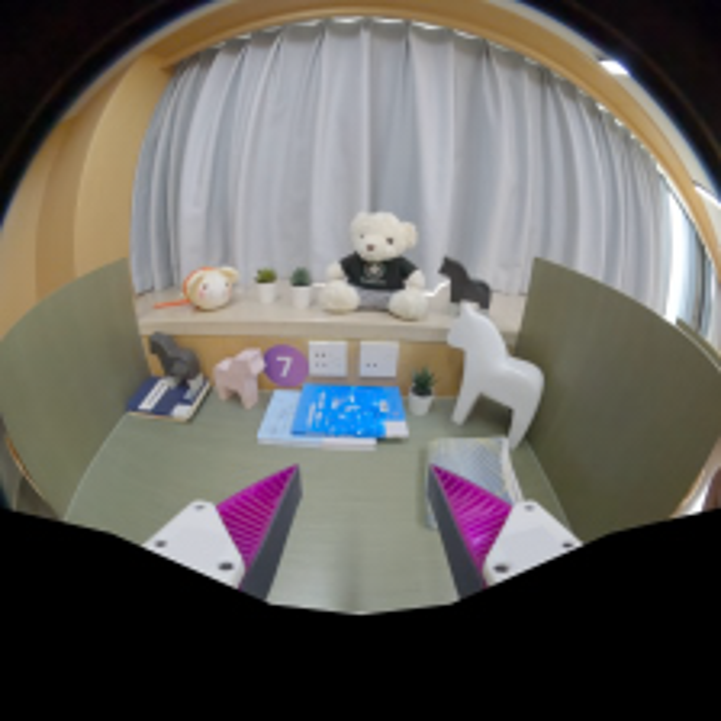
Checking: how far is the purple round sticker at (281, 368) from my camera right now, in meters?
0.68 meters.

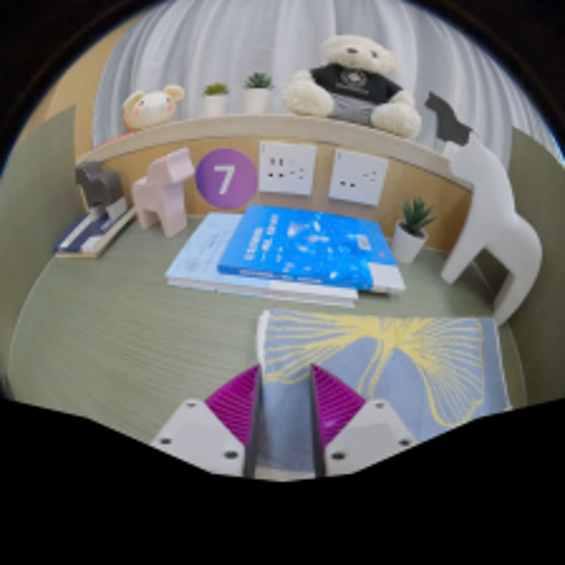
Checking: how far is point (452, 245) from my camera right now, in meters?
0.37 meters.

